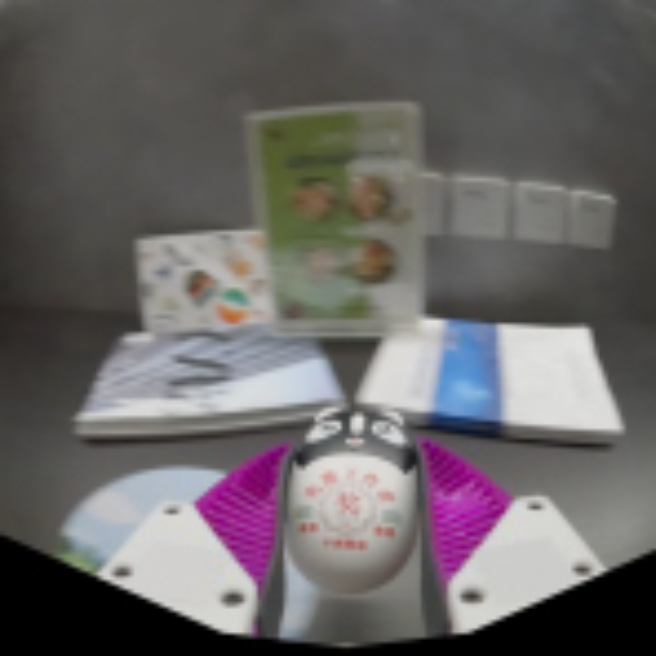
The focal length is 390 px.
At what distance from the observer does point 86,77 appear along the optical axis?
1.563 feet

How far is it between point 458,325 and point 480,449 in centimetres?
23.0

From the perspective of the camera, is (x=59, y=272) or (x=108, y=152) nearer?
(x=108, y=152)

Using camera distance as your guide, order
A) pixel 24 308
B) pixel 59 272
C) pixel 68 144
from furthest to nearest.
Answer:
pixel 24 308 > pixel 59 272 > pixel 68 144

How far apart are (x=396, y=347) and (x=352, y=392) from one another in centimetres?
9.1

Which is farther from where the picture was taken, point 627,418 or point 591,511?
point 627,418

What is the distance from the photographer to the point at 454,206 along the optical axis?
1.738 feet

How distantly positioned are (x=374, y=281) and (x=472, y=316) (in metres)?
0.203

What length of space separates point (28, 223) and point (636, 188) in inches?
46.27

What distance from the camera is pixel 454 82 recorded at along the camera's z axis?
0.451m

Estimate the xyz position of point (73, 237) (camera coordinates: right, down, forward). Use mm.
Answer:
(-494, -162, 612)

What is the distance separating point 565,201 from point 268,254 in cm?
46.3

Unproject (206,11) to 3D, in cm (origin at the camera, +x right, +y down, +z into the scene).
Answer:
(-20.0, -48.4, 42.5)

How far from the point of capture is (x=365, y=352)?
0.542 m

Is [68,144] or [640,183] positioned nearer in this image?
[640,183]

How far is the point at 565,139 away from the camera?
1.519 ft

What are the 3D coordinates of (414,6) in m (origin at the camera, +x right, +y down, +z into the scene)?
(0.120, -0.459, 0.403)

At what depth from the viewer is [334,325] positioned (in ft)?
1.802

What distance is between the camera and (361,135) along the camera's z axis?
1.415ft

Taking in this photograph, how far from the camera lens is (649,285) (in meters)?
0.545

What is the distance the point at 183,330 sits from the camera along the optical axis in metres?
0.578

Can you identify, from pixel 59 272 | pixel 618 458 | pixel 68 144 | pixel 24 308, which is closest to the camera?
pixel 618 458

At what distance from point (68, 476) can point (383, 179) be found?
503mm
